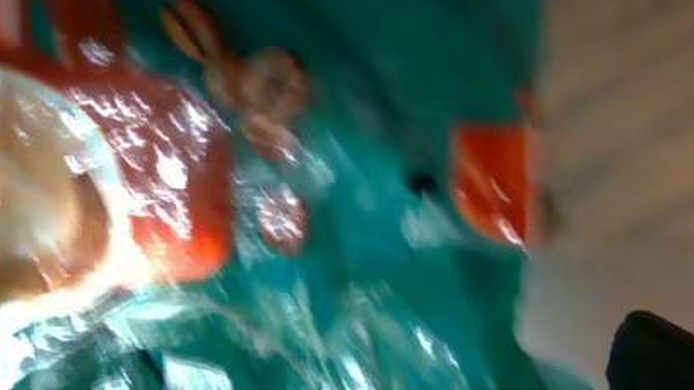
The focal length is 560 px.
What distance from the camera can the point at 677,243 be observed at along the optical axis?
164mm

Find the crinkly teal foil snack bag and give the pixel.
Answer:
(192, 197)

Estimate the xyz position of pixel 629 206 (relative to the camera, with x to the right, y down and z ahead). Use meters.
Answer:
(0.078, 0.003, 0.160)

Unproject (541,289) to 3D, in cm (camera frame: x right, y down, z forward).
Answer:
(5.8, 2.8, 17.3)

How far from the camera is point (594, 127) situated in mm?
150

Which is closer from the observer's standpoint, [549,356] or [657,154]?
[657,154]

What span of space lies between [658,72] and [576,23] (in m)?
0.025

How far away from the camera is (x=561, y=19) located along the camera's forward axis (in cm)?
13.9

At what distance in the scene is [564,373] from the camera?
187mm

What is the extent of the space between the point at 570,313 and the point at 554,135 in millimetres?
59

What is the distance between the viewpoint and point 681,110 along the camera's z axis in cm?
14.7

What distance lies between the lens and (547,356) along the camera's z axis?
0.605ft

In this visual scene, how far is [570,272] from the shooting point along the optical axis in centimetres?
17.0

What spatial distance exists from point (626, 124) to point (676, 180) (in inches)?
0.88

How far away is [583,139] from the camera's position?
0.152 metres
